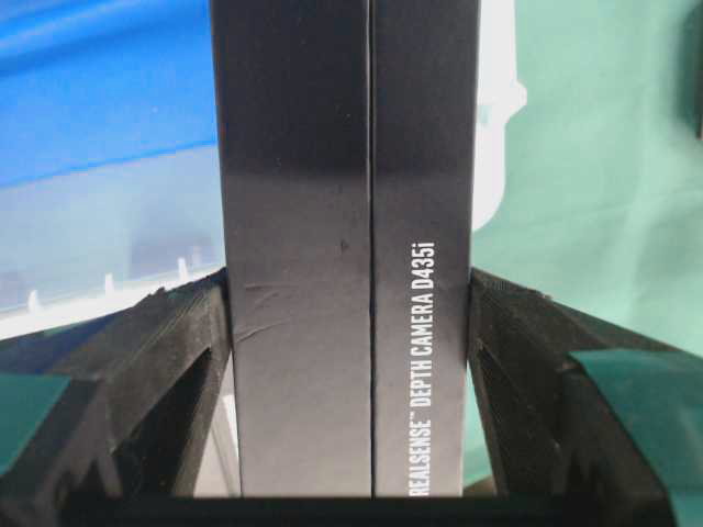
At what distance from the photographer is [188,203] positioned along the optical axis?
0.350m

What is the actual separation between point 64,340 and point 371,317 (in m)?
0.070

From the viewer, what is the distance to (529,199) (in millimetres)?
511

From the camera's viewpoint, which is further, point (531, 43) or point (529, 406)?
point (531, 43)

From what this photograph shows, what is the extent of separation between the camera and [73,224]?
349mm

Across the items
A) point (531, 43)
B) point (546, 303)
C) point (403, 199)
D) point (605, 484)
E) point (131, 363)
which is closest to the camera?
point (605, 484)

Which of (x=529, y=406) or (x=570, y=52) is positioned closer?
(x=529, y=406)

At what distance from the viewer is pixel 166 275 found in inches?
11.49

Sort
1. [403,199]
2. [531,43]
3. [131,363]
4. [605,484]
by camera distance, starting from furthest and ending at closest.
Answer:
[531,43], [403,199], [131,363], [605,484]

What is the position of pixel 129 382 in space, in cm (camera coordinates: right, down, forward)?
(-3.2, 1.9, 10.4)

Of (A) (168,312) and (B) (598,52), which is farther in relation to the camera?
(B) (598,52)

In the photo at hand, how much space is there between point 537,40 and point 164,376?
0.410 metres

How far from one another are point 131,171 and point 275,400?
260 millimetres

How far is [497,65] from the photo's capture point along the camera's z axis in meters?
0.298

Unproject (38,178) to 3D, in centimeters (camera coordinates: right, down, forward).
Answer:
(-17.0, -4.5, 39.2)

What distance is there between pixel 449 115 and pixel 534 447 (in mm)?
69

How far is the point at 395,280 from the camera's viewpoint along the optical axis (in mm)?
159

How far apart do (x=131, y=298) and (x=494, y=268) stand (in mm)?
317

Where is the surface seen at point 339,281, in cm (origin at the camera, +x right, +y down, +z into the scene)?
(0.0, 0.5, 15.8)

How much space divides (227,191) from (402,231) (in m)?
0.039

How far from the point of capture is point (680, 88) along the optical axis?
504 mm

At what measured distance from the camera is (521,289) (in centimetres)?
14.1

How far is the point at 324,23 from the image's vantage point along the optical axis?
0.467ft
